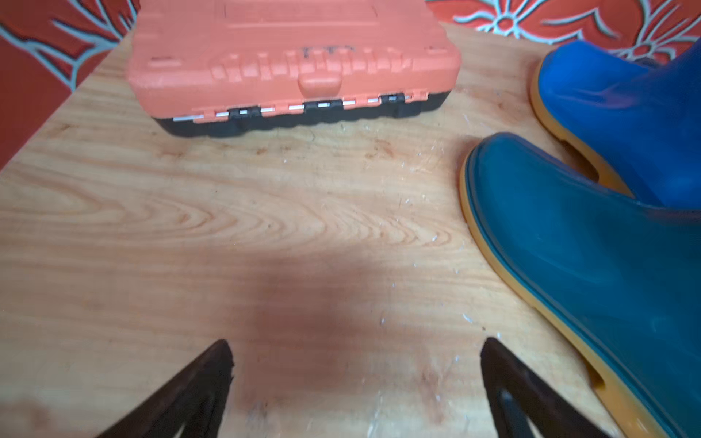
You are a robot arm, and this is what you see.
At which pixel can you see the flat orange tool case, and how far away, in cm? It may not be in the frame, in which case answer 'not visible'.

[292, 57], 18.8 centimeters

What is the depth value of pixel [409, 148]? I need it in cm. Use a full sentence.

From the lens, pixel [409, 148] is about 23.4 centimeters away.

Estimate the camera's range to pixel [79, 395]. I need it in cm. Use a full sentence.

In camera coordinates, pixel [79, 395] has a depth of 12.9 centimeters.

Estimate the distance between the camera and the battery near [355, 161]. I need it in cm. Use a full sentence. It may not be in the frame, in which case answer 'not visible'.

not visible

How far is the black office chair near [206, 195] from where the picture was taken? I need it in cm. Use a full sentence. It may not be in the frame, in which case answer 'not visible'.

not visible

